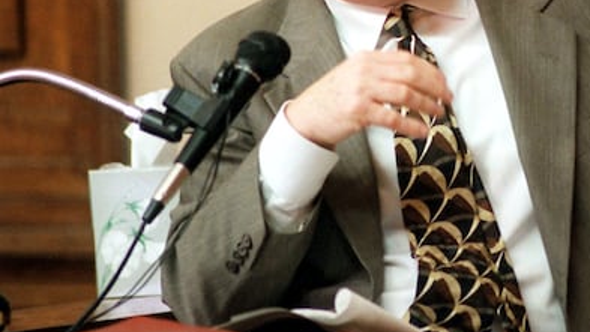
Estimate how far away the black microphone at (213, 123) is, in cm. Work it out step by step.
Edges: (289, 45), (142, 217)
Actual size across the view ≈ 33.5 cm
Size in the image = √((289 − 142)² + (217 − 45)²) = 226 px
Focal length ≈ 3280 px
Depth = focal length × actual size ÷ size in the image = 3280 × 33.5 ÷ 226 = 486.2 cm
